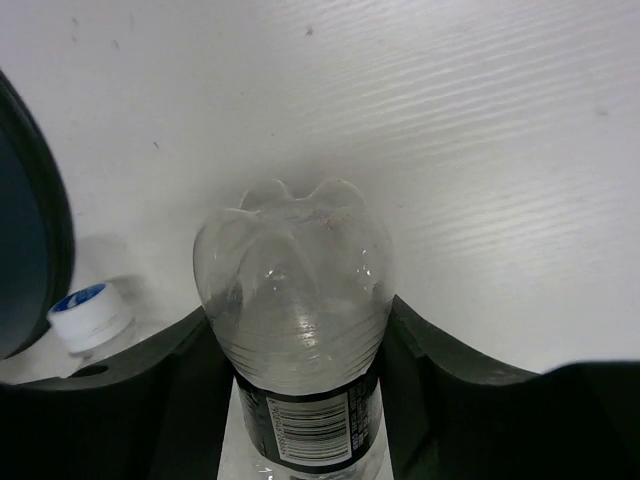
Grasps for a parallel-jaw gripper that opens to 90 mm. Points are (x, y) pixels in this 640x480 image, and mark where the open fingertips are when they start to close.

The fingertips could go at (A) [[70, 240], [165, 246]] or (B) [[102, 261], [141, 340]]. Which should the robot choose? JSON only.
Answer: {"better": "B", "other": "misses"}

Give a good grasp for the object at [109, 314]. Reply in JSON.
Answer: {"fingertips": [[73, 271], [149, 336]]}

